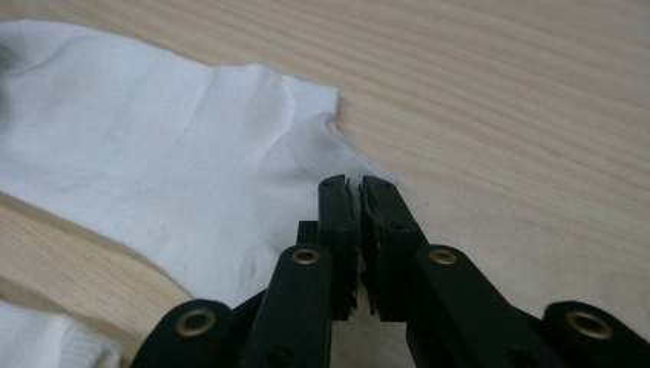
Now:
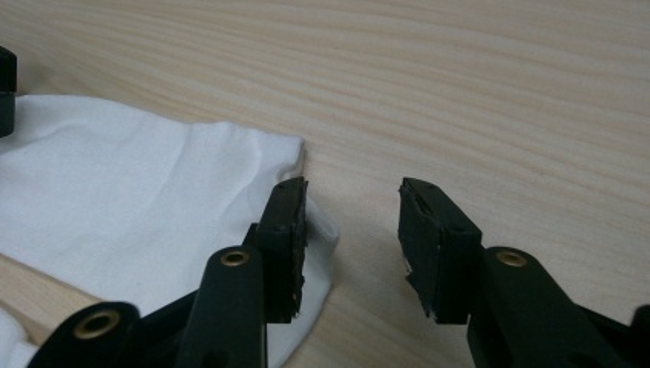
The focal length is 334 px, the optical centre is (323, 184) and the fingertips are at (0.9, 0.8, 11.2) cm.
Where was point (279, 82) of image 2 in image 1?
[293, 43]
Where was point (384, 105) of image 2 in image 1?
[403, 77]
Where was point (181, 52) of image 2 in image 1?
[185, 2]
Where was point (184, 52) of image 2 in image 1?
[188, 3]
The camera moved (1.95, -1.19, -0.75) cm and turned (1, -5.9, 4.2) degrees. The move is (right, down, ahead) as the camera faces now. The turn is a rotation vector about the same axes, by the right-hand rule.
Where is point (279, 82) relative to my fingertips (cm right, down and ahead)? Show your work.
Match in image 1: (293, 43)
Lens distortion: small
Without the rotation = (293, 43) rotated by (-1, 5.9, -4.2) degrees = (318, 52)
Parallax in x = 318 - 279 = 39 px
Pixels from centre = 318 - 323 = -5 px
Depth = (focal length × move right - pixels from centre × move ahead) / parallax = (334 × 1.95 - (-5) × (-0.75)) / 39 = (651.3 - 3.75) / 39 = 647.55 / 39 = 16.6 cm
Right of the camera = (x - centre x) × depth / focal length = (279 - 323) × 16.6 / 334 = -2.2 cm
Down from the camera = (y - centre y) × depth / focal length = (82 - 184) × 16.6 / 334 = -5.1 cm
From the fingertips = (right, down, depth) - fingertips = (-2.2, -5.1, 16.6) - (0.9, 0.8, 11.2) = (-3.1, -5.9, 5.4) cm
If I closed now, would that point be between the fingertips? no
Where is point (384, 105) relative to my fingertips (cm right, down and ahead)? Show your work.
Match in image 1: (403, 77)
Lens distortion: small
Without the rotation = (403, 77) rotated by (-1, 5.9, -4.2) degrees = (432, 73)
Parallax in x = 432 - 384 = 48 px
Pixels from centre = 432 - 323 = 109 px
Depth = (focal length × move right - pixels from centre × move ahead) / parallax = (334 × 1.95 - 109 × (-0.75)) / 48 = (651.3 - (-81.75)) / 48 = 733.05 / 48 = 15.3 cm
Right of the camera = (x - centre x) × depth / focal length = (384 - 323) × 15.3 / 334 = 2.8 cm
Down from the camera = (y - centre y) × depth / focal length = (105 - 184) × 15.3 / 334 = -3.6 cm
From the fingertips = (right, down, depth) - fingertips = (2.8, -3.6, 15.3) - (0.9, 0.8, 11.2) = (1.9, -4.4, 4.1) cm
If I closed now, would that point be between the fingertips? no
